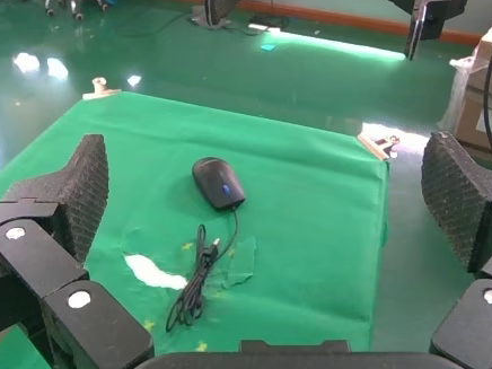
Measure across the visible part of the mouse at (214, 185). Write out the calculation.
Real span ≈ 6.2 cm
Endpoints: (202, 196), (234, 170)
Apparent span = √((234 − 202)² + (196 − 170)²) = 41 px
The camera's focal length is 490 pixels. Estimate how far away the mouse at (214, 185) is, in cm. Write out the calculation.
Distance = focal length × real span ÷ apparent span = 490 × 6.2 ÷ 41 = 74.1 cm
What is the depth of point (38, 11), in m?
3.392
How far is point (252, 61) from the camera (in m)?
2.808
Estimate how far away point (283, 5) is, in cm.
332.0
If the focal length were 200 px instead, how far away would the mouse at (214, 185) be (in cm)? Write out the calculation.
Distance = focal length × real span ÷ apparent span = 200 × 6.2 ÷ 41 = 30.2 cm
